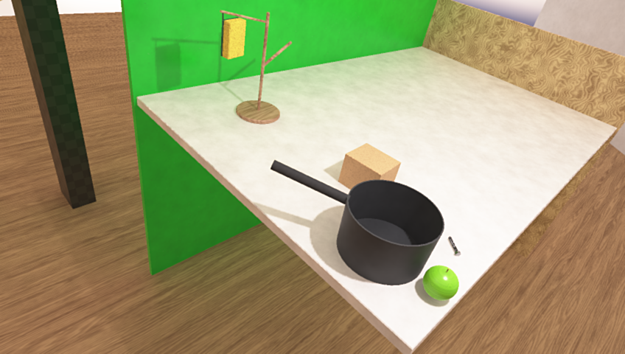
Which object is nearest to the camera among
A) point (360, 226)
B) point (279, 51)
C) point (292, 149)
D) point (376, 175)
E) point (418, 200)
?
point (360, 226)

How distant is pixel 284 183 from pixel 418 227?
0.340 meters

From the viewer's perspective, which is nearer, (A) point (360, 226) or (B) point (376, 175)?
(A) point (360, 226)

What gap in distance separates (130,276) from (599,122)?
7.130ft

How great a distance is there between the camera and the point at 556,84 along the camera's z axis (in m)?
1.836

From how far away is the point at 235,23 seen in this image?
3.098ft

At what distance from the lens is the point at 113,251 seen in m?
1.747

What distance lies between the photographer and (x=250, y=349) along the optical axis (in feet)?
4.890

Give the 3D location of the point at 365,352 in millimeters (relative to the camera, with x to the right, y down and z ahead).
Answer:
(213, 708, 1565)

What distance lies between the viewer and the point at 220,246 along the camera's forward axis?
188.0cm

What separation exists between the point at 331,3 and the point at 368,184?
101.8cm

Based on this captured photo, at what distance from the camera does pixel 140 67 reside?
3.803ft

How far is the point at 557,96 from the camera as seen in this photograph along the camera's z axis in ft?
6.059

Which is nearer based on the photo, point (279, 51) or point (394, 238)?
point (394, 238)

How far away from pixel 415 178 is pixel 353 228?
425 mm

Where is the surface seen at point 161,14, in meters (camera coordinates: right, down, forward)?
(-0.436, -0.470, 1.120)

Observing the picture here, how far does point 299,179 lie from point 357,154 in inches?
9.53

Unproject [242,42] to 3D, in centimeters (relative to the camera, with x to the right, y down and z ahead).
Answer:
(-18.1, -34.6, 99.5)

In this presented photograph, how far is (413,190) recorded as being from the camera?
84.9cm

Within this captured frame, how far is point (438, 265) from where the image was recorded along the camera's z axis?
2.474ft

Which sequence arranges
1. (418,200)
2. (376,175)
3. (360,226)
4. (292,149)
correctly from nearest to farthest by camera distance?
(360,226) < (418,200) < (376,175) < (292,149)

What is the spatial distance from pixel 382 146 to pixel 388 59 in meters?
0.900
